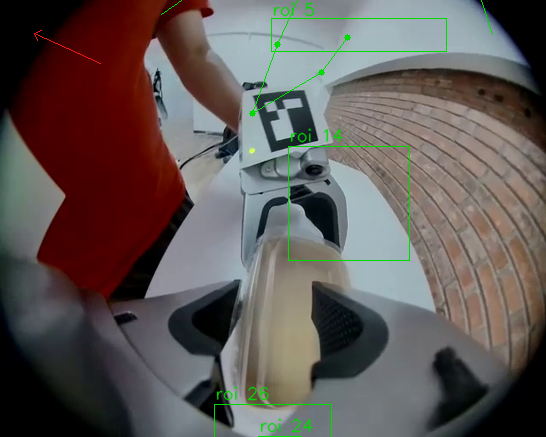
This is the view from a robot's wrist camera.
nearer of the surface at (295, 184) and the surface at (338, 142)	the surface at (295, 184)
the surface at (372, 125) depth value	709 millimetres
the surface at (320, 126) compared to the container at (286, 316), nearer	the surface at (320, 126)
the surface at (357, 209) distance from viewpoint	344 millimetres
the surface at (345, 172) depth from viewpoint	514 millimetres
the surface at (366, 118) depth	780 millimetres
